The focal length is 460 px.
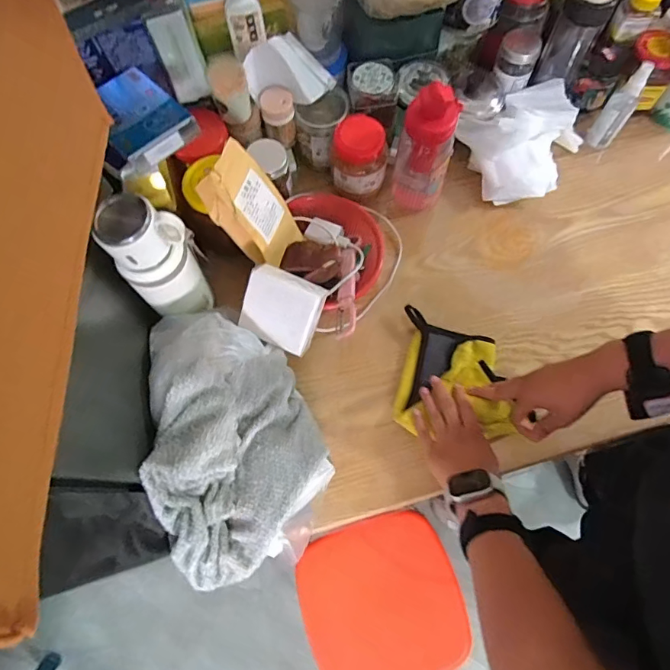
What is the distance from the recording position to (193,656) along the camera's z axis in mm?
1161

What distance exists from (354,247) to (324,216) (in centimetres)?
6.7

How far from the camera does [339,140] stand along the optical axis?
2.161 feet

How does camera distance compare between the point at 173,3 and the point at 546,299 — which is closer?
the point at 173,3

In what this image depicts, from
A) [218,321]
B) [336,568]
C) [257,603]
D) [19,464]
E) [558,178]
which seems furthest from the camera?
[257,603]

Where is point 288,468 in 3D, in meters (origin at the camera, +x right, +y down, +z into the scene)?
(-0.051, 0.146, 0.504)

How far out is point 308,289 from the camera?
57.5 cm

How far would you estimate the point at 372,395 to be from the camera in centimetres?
65.2

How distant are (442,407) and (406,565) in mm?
426

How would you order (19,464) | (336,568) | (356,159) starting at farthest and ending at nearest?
1. (336,568)
2. (356,159)
3. (19,464)

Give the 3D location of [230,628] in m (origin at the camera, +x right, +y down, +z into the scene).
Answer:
(-0.267, 0.751, 1.184)

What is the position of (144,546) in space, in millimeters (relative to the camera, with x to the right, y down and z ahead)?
(-198, 220, 481)

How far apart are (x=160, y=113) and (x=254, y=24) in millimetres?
213

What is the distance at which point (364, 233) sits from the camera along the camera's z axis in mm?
682

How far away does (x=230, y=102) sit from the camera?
0.606 m

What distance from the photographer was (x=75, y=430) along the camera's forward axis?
1.531ft

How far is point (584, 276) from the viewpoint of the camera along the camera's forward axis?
698 mm

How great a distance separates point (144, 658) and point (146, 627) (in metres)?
0.071

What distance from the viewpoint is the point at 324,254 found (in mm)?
625

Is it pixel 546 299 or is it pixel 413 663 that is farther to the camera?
pixel 413 663

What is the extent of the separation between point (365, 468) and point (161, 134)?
0.469 metres

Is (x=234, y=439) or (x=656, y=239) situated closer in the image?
(x=234, y=439)

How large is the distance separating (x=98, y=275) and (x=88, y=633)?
3.565ft
